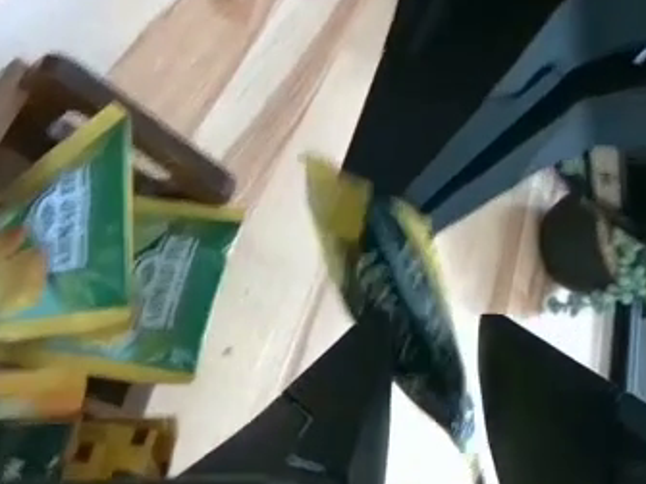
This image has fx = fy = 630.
Operator: does pixel (242, 232) sit further than 130 millimeters away from the lens
(yes/no)
Robot: Yes
Operator: Estimate the distance from the camera to pixel (405, 469). Measure in millimetres.
Robot: Pixel (405, 469) sits about 344 millimeters away.
Operator: does pixel (403, 126) exceed 63 millimeters in distance from the camera
(yes/no)
Robot: Yes
Operator: Does the camera see pixel (29, 101) at a greater distance than pixel (392, 326)? (yes/no)
Robot: Yes
Operator: More than 400 millimeters between the camera and pixel (592, 182)? (yes/no)
Robot: No
Operator: How much is the distance from pixel (411, 47) to pixel (405, 469)? Measure in millimetres.
Robot: Straight line: 278 millimeters.
Operator: depth from camera for pixel (411, 47)
Measure in millimetres.
Robot: About 123 millimeters.
